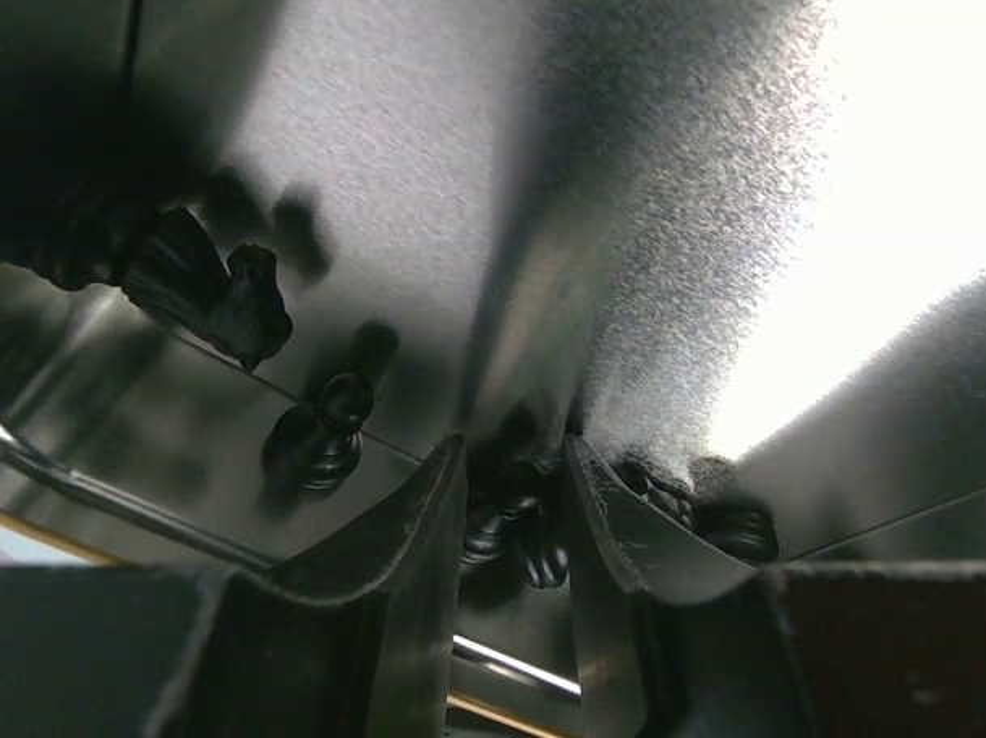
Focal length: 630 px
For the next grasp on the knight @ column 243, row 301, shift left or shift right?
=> left
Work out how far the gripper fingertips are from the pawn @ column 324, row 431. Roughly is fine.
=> 4 centimetres
